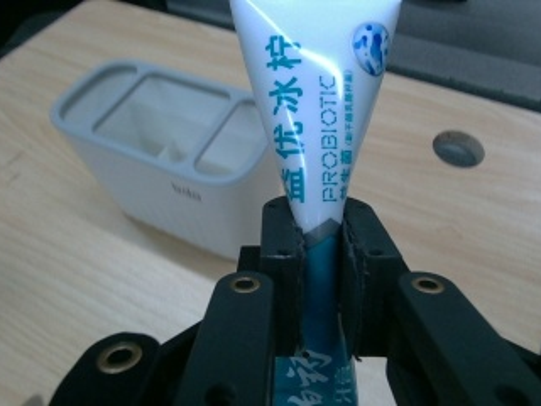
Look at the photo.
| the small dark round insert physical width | 4.8 centimetres |
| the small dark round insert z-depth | 36.4 centimetres |
